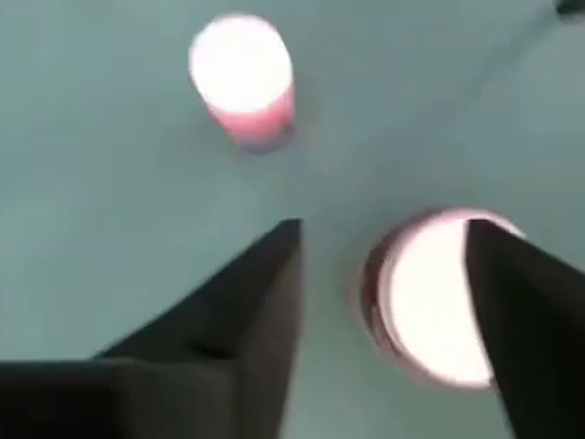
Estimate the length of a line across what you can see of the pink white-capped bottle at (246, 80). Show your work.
True span ≈ 3.7 cm
Edges: (205, 101), (291, 59)
Span in the image = √((291 - 205)² + (101 - 59)²) = 96 px
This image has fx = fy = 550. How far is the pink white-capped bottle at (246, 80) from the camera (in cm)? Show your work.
Depth = focal length · true span / span in the image = 550 · 3.7 / 96 = 21.2 cm
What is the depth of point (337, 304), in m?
0.27
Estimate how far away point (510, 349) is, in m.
0.09
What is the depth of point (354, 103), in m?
0.29
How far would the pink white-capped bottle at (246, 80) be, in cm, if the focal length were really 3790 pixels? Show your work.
Depth = focal length · true span / span in the image = 3790 · 3.7 / 96 = 146.1 cm
